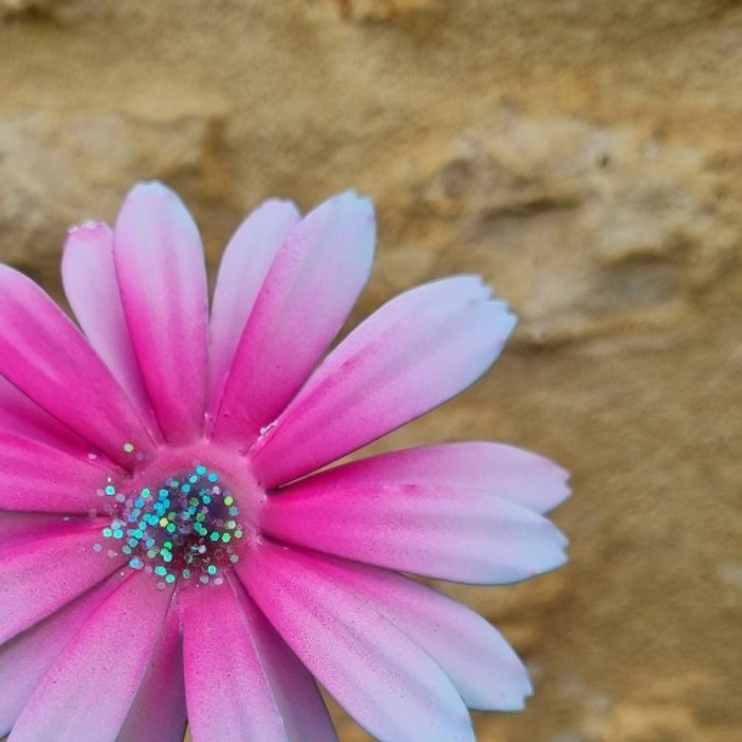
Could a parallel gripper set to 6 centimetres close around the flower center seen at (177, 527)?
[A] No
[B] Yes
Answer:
B
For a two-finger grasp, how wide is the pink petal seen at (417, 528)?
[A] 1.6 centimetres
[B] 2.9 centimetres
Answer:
A
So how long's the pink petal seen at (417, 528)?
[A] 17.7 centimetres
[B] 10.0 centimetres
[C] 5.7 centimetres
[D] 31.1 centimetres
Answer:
C
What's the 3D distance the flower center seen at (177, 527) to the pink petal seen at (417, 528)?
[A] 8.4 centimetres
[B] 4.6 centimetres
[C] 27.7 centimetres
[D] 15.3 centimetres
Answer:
B
